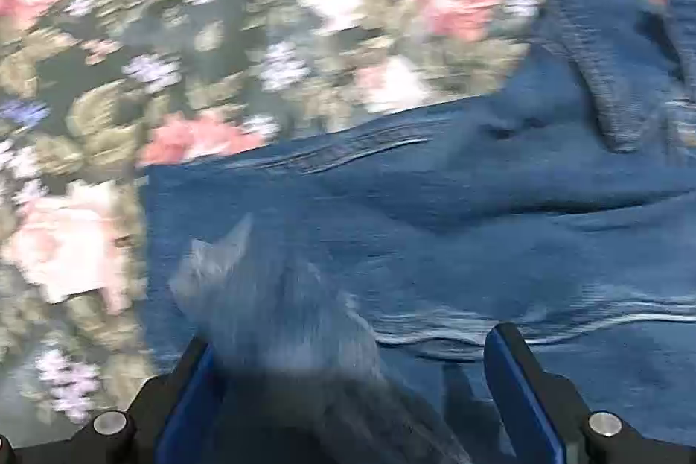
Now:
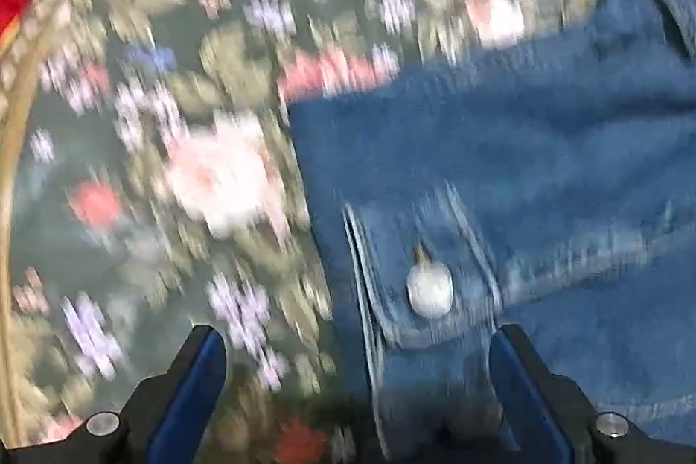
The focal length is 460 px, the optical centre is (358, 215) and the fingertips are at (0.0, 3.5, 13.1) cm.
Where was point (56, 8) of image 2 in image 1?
out of view
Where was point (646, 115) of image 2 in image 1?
[539, 210]
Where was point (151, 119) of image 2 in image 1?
[11, 178]
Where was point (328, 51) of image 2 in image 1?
[199, 117]
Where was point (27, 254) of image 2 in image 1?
out of view
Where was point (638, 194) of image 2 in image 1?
[509, 301]
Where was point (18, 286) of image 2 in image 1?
out of view
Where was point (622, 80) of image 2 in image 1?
[517, 167]
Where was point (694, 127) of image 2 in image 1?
[592, 231]
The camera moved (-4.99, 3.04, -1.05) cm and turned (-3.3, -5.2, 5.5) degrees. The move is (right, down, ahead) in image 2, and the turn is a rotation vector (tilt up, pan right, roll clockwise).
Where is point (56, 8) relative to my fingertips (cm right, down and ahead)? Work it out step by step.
Match in image 1: out of view, so can't triangulate
Depth: about 19.6 cm
Right of the camera: about -16.9 cm
Down from the camera: about -11.5 cm
Offset = (right, down, depth) - fingertips = (-16.9, -11.5, 19.6) - (0.0, 3.5, 13.1) = (-16.9, -15.0, 6.5) cm
Would closing now pinch that exact spot? no
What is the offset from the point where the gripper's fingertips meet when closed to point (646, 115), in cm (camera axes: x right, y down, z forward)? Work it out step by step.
Match in image 1: (539, 210)
Lens distortion: too large to triangulate
Depth: about 19.0 cm
Right of the camera: about 14.1 cm
Down from the camera: about -4.9 cm
Offset = (right, down, depth) - fingertips = (14.1, -4.9, 19.0) - (0.0, 3.5, 13.1) = (14.1, -8.4, 5.9) cm
Would closing now pinch that exact spot? no
